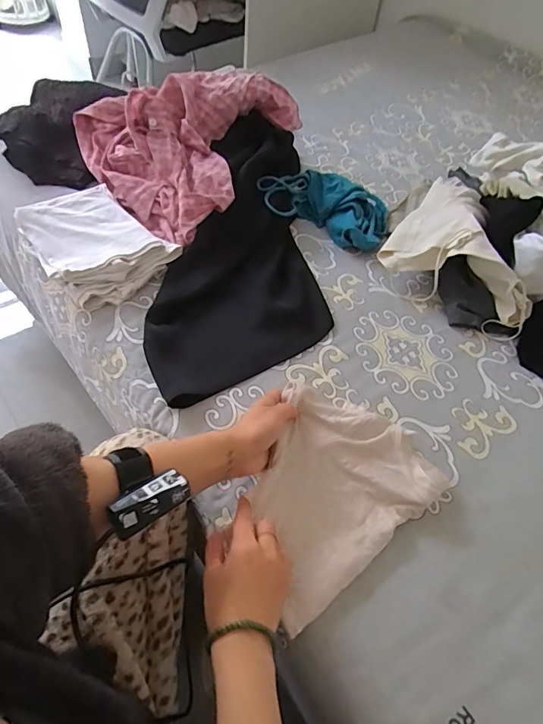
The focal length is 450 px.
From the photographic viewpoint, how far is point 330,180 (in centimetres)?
88.1

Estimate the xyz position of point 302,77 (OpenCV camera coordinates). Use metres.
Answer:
(0.082, -0.757, 1.202)

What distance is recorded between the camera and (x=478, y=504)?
22.36 inches

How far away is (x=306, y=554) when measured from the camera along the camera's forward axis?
0.50 meters

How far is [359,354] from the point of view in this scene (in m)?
0.69

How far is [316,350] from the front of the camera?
0.69 meters

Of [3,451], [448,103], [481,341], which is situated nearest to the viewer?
[3,451]

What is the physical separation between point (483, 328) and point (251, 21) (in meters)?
1.35

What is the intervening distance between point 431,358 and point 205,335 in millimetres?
354

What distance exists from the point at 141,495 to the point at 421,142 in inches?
42.53

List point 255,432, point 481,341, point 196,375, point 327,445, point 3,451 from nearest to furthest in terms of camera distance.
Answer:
1. point 3,451
2. point 255,432
3. point 327,445
4. point 196,375
5. point 481,341

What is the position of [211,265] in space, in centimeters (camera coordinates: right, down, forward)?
(-10.0, -16.1, 75.3)

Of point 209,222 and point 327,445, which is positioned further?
point 209,222

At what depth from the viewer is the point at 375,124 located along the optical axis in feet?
3.69

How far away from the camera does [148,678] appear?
0.50 meters

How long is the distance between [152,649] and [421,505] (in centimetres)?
34.8

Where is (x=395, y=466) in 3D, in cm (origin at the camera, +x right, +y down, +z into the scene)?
(15.4, 12.9, 56.0)

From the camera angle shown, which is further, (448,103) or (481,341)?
(448,103)

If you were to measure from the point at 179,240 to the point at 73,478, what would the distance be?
49.5cm

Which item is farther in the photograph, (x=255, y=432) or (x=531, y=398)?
(x=531, y=398)

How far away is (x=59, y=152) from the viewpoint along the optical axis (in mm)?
875

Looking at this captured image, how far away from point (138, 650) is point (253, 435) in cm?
27.2

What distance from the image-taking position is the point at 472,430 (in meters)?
0.64
